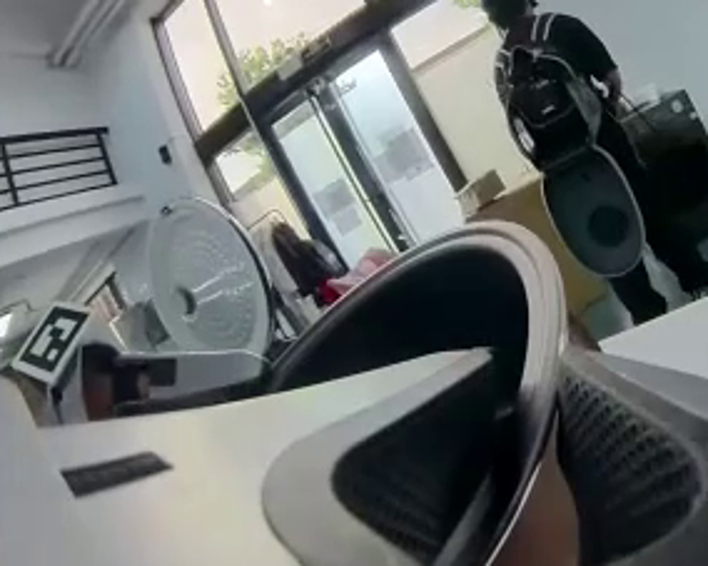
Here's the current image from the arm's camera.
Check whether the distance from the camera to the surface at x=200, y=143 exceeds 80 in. yep
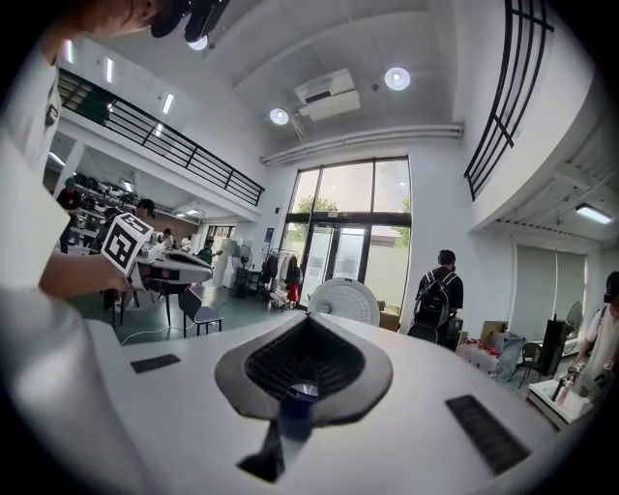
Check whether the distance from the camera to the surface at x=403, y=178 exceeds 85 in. yep
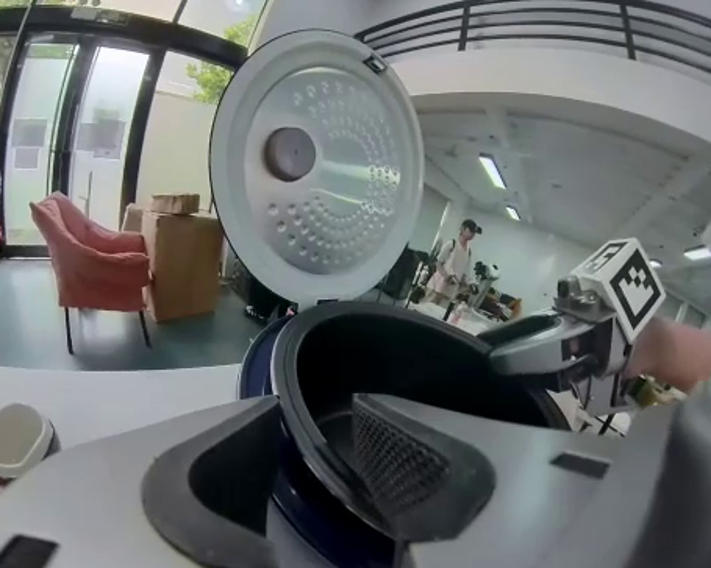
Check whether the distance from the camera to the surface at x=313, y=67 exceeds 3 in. yep
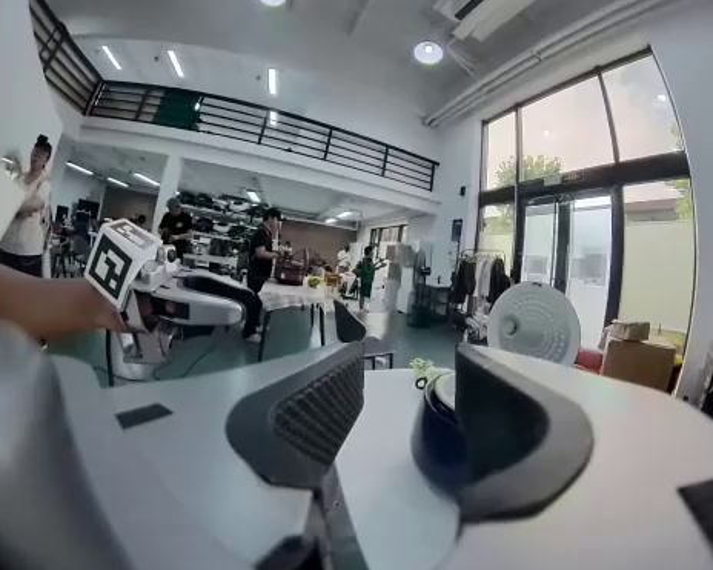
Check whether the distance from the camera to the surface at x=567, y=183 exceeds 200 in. nope
